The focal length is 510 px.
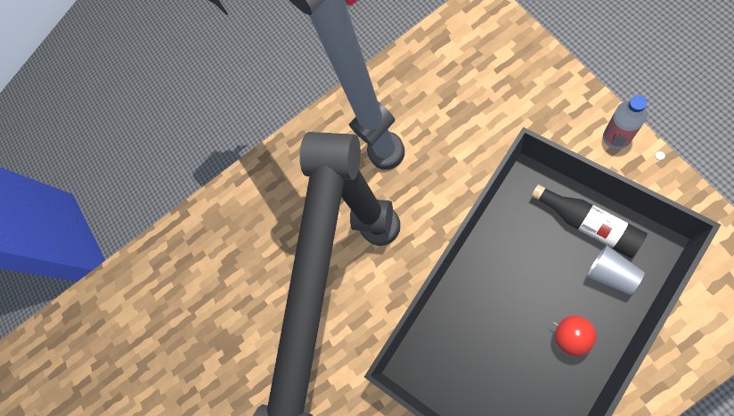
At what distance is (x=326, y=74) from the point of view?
207.9cm

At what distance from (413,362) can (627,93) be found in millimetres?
1292

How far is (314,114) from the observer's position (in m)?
1.315

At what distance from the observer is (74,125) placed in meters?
2.295

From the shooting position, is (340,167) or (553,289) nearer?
(340,167)

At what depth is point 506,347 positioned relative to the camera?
1.068 metres

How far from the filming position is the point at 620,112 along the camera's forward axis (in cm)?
101.7

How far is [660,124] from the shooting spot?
174.0cm

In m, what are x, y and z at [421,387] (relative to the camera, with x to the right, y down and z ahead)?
(0.116, 0.380, 1.084)

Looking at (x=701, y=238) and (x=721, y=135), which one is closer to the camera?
(x=701, y=238)

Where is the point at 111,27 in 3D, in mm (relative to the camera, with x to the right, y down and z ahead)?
(-1189, -842, 2398)

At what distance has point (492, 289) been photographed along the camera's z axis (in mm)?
1105

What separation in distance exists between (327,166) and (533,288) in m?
0.567

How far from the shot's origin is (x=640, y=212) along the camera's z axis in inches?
42.24

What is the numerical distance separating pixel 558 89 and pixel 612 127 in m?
0.179

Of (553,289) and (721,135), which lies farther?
(721,135)

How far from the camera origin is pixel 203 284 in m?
1.259

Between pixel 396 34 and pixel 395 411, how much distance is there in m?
1.486

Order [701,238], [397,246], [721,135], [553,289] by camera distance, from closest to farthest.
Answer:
[701,238]
[553,289]
[397,246]
[721,135]

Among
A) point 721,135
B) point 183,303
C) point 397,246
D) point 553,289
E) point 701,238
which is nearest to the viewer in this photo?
point 701,238

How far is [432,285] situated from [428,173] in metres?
0.279

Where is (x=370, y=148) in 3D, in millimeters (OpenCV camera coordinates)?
(7, -142, 1218)

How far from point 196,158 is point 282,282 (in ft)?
3.588
